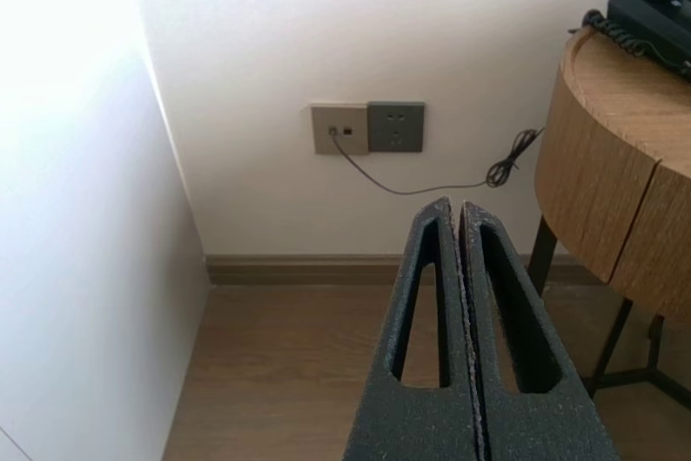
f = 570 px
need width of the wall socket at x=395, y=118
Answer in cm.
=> Around 9.0 cm
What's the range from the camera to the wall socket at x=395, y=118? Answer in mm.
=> Around 909 mm
